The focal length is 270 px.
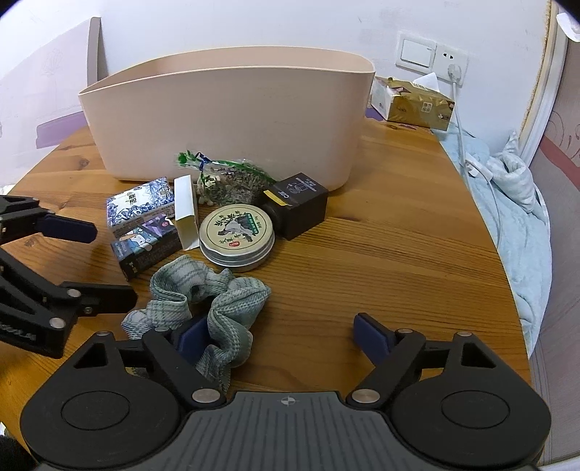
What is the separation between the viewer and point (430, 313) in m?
0.169

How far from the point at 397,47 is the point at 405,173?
1.306ft

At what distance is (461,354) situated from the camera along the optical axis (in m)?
0.069

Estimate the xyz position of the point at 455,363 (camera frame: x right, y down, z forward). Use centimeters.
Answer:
(4.9, 3.2, 6.5)

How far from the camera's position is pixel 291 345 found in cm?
15.5

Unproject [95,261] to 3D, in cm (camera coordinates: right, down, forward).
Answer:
(-16.5, 0.5, 18.9)

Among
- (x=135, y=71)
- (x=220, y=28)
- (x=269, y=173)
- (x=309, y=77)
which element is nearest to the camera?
(x=309, y=77)

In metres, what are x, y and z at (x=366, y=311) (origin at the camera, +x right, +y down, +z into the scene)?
(0.051, 0.037, 0.171)

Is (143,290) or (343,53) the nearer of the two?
(143,290)

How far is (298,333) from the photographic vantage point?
16.0 centimetres

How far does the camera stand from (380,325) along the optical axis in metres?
0.116

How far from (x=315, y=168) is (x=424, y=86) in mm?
387

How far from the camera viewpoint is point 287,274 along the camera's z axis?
7.44 inches

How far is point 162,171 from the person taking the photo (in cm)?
23.8

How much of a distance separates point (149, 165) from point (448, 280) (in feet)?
0.960

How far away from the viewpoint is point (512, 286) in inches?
11.43

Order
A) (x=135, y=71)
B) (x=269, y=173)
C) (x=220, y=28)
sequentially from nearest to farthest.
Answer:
(x=269, y=173), (x=135, y=71), (x=220, y=28)

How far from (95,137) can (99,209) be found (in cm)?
7.9

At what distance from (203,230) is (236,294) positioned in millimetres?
75

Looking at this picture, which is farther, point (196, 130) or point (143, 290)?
point (196, 130)

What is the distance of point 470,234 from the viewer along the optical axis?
0.227 metres

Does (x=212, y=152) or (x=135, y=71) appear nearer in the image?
(x=212, y=152)

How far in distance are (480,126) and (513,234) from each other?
1.176 feet
